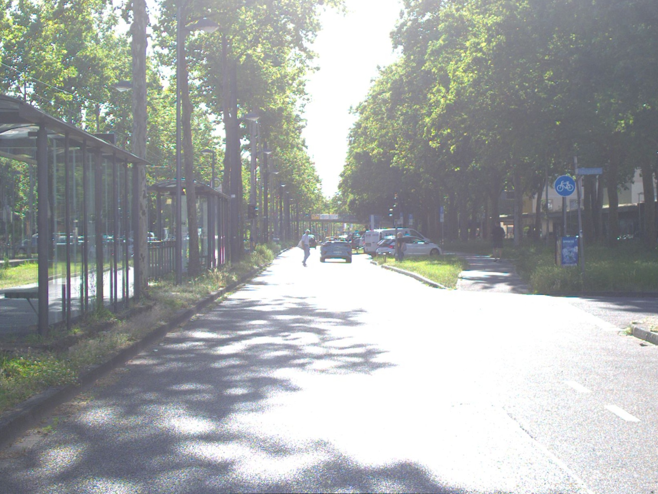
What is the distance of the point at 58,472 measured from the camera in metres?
9.12

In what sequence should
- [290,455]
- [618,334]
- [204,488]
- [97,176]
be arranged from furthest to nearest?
[618,334] > [97,176] > [290,455] > [204,488]

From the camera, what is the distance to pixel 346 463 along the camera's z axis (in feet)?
30.9

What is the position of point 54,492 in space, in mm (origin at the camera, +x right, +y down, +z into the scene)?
(-1616, 1436, 8294)

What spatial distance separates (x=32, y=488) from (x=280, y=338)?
11793 mm

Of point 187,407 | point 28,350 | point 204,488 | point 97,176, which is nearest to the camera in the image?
point 204,488

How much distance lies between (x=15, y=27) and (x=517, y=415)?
53947mm

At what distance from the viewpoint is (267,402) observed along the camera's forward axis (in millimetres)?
12698

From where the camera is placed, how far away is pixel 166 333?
1913 centimetres

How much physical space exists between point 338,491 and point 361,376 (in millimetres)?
6590

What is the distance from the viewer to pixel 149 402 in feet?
41.7

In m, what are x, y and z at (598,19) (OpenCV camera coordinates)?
(8.43, -7.04, 44.05)

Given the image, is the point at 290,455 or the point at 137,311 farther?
the point at 137,311

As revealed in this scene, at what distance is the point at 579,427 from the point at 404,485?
9.76 feet

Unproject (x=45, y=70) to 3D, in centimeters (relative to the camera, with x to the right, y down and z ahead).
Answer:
(-1487, -919, 7374)

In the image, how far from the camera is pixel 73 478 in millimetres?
8836

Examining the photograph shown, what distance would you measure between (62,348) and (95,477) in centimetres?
592

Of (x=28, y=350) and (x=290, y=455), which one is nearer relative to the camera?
(x=290, y=455)

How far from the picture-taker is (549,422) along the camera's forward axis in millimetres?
11486

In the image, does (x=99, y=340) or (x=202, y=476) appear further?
(x=99, y=340)

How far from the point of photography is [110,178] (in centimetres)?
1934

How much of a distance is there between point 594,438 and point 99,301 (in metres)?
8.91

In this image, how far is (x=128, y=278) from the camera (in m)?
20.8
